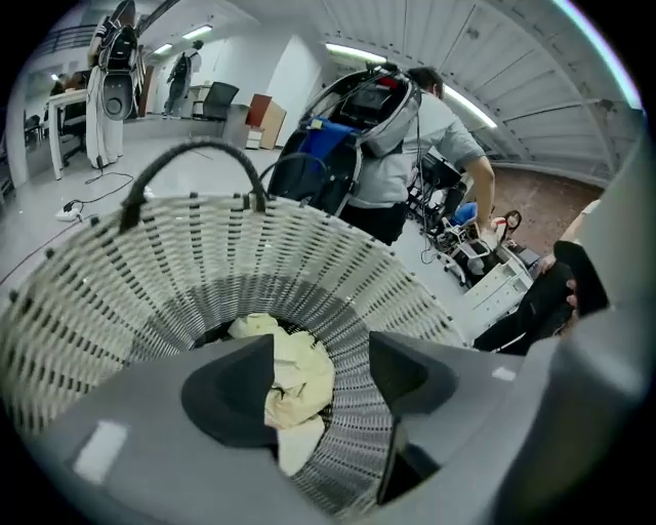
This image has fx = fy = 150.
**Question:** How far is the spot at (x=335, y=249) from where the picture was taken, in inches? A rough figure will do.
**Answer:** The camera is separated from the spot at (x=335, y=249) by 10 inches.

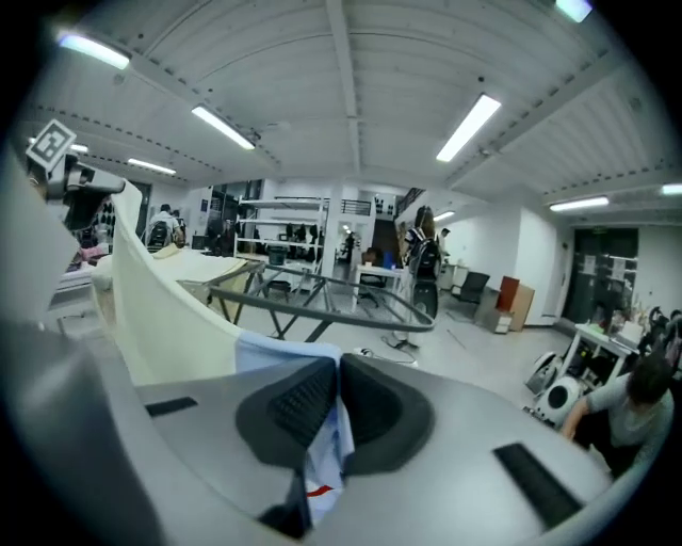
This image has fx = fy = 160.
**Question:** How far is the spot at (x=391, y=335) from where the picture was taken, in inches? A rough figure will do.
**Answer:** The camera is separated from the spot at (x=391, y=335) by 79 inches.

